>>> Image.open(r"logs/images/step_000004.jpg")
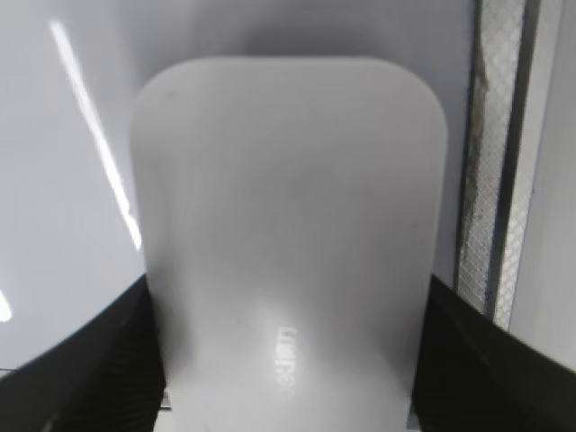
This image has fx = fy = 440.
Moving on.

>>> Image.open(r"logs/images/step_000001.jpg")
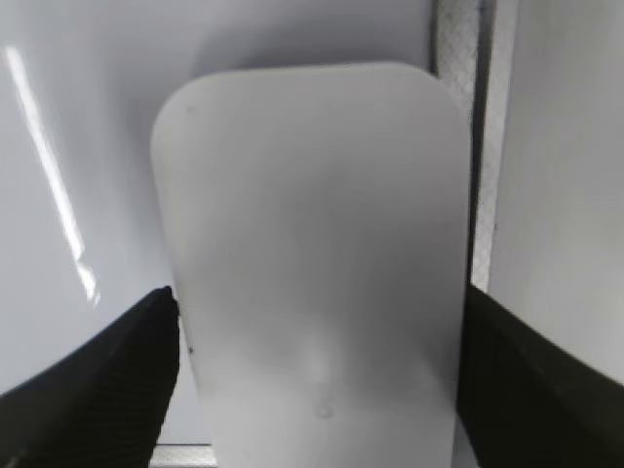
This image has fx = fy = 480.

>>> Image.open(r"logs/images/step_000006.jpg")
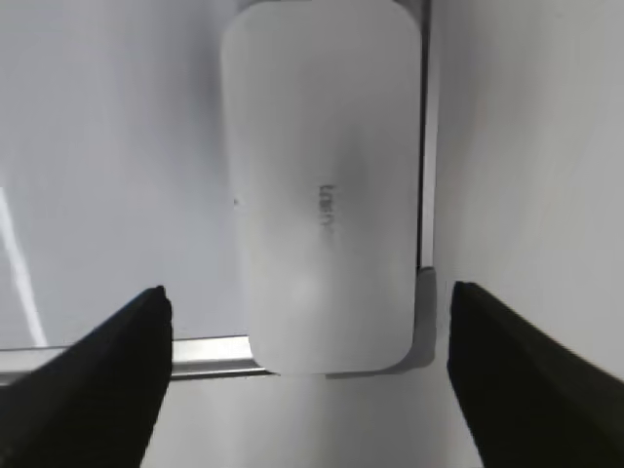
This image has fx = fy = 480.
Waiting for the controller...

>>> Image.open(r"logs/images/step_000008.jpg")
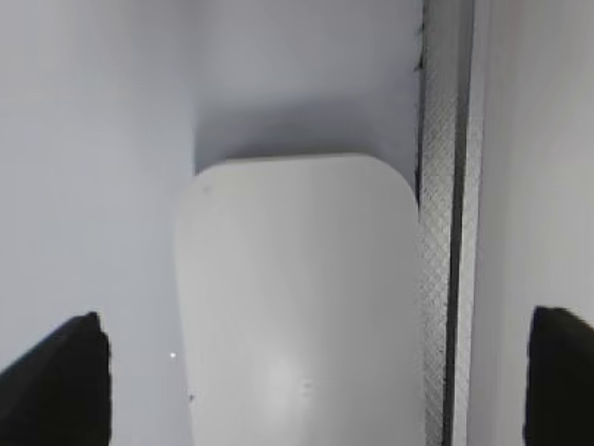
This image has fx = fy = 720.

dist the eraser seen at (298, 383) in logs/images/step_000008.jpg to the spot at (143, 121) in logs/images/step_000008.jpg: 3 in
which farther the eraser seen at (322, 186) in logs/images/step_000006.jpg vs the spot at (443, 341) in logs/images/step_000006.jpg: The spot at (443, 341) in logs/images/step_000006.jpg
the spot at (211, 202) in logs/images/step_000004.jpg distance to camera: 3 in
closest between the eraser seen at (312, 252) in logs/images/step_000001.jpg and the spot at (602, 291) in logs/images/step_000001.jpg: The eraser seen at (312, 252) in logs/images/step_000001.jpg
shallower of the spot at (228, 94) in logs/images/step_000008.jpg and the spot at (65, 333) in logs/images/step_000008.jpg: The spot at (65, 333) in logs/images/step_000008.jpg
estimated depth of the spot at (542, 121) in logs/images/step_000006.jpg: 8 in
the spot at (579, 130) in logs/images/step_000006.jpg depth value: 8 in
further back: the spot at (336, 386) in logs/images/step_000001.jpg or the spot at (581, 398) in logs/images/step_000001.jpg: The spot at (336, 386) in logs/images/step_000001.jpg
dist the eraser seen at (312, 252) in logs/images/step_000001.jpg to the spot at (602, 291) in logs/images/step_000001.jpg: 4 in
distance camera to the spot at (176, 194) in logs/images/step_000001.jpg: 4 in
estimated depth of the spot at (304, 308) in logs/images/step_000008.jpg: 8 in
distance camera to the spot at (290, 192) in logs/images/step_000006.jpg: 6 in
